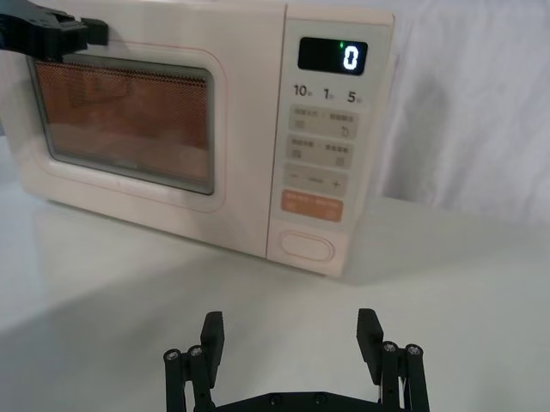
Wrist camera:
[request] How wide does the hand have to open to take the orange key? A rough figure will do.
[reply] About 2 cm
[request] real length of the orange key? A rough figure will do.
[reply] About 6 cm
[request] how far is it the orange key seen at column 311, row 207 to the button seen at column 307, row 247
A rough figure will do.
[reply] About 5 cm
